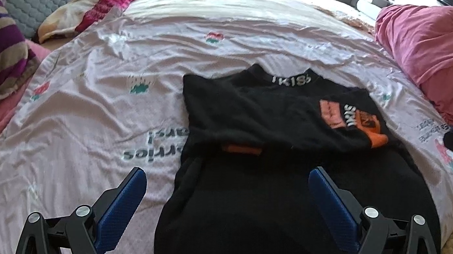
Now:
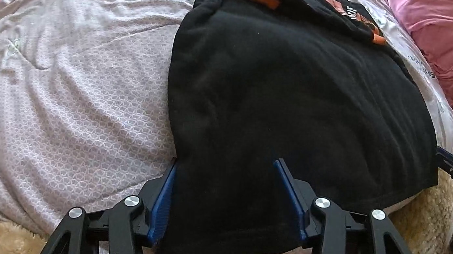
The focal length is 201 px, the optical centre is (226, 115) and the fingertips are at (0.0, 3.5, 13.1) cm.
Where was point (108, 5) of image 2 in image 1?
[104, 169]
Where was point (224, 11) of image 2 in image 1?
[200, 190]
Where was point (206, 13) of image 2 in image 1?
[181, 202]
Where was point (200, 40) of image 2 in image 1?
[175, 239]
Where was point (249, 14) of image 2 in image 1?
[225, 186]
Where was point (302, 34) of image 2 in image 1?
[281, 194]
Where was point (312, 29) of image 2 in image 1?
[297, 174]
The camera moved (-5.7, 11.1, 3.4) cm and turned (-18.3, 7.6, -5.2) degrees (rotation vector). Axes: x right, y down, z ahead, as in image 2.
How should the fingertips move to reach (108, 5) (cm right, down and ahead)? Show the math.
Same point in image 1: (104, 169)
Lens distortion: too large to triangulate
Depth ≈ 17.4 cm
Right of the camera ≈ -13.4 cm
Down from the camera ≈ -12.5 cm
From the fingertips = (right, down, depth) − fingertips = (-13.4, -12.5, 17.4) − (0.0, 3.5, 13.1) = (-13.4, -16.0, 4.3) cm
Would closing now pinch that exact spot? no
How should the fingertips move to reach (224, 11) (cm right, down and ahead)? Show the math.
Same point in image 1: (200, 190)
Lens distortion: too large to triangulate
Depth ≈ 17.4 cm
Right of the camera ≈ -0.2 cm
Down from the camera ≈ -9.9 cm
From the fingertips = (right, down, depth) − fingertips = (-0.2, -9.9, 17.4) − (0.0, 3.5, 13.1) = (-0.2, -13.4, 4.3) cm
Would closing now pinch that exact spot? no
